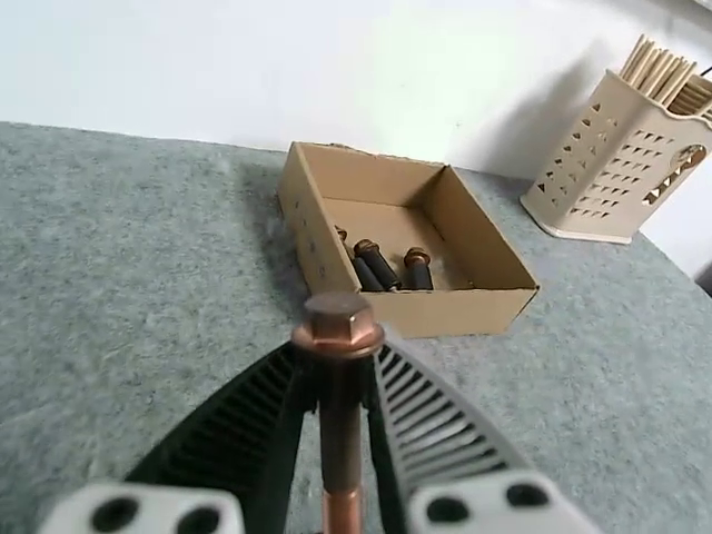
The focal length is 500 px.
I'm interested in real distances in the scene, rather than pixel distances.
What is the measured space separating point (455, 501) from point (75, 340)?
24.0 cm

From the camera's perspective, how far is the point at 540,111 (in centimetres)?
54.8

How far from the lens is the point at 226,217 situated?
366 mm

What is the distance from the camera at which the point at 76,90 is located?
14.18 inches

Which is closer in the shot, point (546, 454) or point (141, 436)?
point (141, 436)

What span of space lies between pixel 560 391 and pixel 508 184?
29.8cm

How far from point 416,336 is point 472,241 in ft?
0.369

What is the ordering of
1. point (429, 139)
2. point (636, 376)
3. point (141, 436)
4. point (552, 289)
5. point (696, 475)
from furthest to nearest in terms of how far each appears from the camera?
point (429, 139) → point (552, 289) → point (636, 376) → point (696, 475) → point (141, 436)

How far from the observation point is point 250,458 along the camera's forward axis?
8.8cm

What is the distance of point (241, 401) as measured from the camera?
0.101 metres

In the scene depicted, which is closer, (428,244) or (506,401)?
(506,401)

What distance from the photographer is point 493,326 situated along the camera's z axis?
0.371 m

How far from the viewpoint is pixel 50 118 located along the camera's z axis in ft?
1.201

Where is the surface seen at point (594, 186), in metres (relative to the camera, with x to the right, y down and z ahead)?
(0.233, -0.077, 0.496)

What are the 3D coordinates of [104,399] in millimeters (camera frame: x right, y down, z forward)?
(-120, 64, 239)

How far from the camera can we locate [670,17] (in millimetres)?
519

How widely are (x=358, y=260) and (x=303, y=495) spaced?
164mm

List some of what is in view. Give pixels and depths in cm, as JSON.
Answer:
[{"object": "bolt", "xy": [342, 427], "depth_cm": 11.9}]
